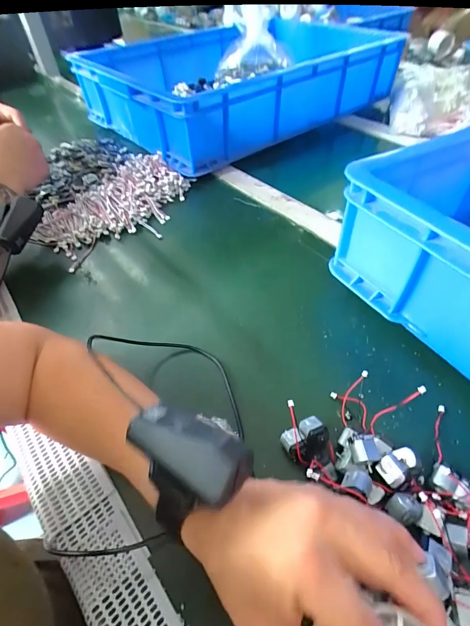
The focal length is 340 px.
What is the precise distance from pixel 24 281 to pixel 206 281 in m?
0.28

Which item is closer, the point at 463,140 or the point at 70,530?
the point at 70,530

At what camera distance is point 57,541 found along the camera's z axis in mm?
264

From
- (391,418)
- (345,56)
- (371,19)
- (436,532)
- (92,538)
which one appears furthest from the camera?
(371,19)

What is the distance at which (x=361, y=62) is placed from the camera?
64.2 centimetres

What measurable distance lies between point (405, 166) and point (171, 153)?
0.39 m

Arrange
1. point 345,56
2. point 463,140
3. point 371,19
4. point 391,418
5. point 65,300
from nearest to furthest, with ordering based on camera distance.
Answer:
1. point 391,418
2. point 463,140
3. point 65,300
4. point 345,56
5. point 371,19

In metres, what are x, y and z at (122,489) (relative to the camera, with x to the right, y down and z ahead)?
(-0.095, 0.149, 0.287)

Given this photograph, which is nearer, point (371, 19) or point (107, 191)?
point (107, 191)

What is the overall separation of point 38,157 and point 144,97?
7.46 inches

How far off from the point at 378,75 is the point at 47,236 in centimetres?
72.1

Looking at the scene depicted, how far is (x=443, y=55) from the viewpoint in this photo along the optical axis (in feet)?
3.12

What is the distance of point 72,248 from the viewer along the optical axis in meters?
0.50

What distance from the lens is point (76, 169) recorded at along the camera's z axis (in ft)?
1.98

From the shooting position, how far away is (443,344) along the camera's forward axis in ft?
1.02

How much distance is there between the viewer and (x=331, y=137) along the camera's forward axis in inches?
26.34

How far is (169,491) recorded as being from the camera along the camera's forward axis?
18.0cm

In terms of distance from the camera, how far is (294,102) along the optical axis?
0.61m

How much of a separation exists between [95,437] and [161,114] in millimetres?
507

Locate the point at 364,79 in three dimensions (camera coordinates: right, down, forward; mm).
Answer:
(265, -479, 693)

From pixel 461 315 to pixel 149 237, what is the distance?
1.304 ft

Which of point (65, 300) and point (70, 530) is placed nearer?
point (70, 530)

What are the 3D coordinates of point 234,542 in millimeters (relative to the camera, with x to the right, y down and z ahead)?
(0, 114, 169)
